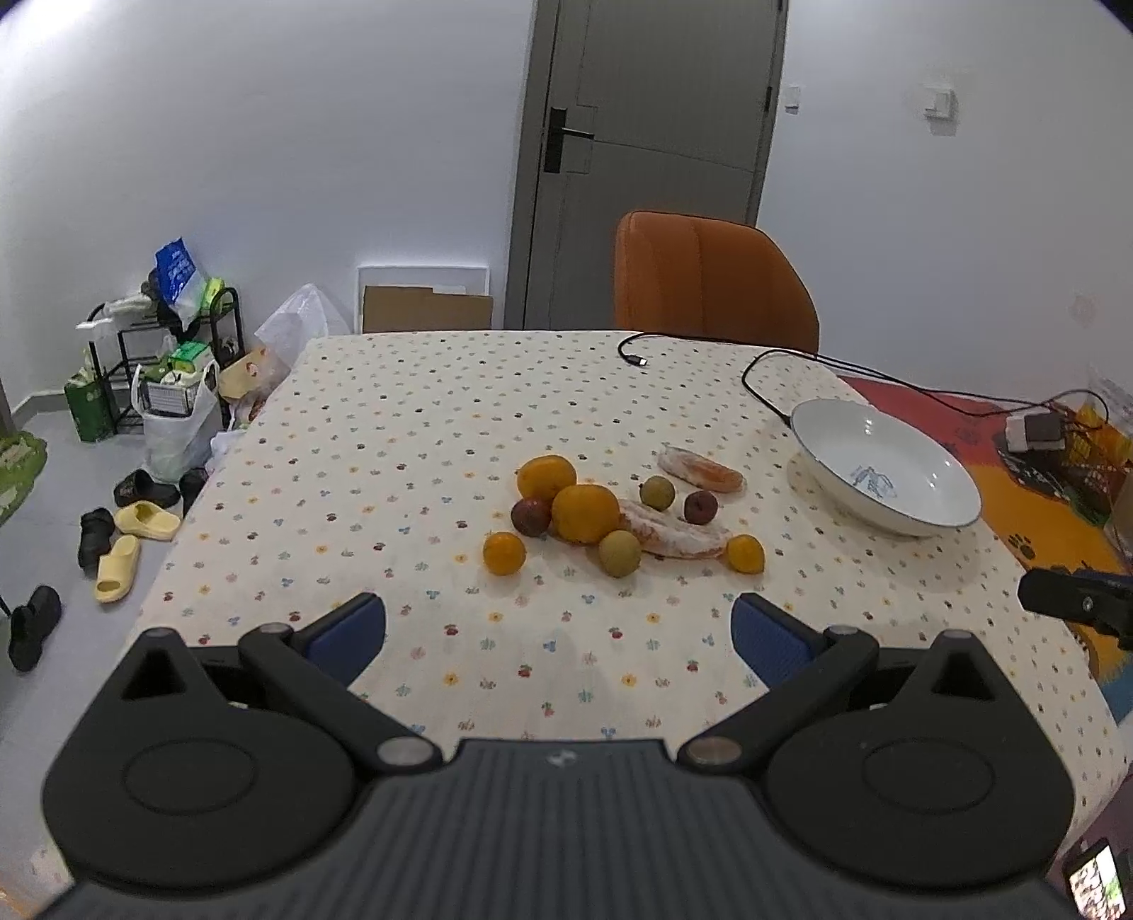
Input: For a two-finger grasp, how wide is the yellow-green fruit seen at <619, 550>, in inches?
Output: 1.0 inches
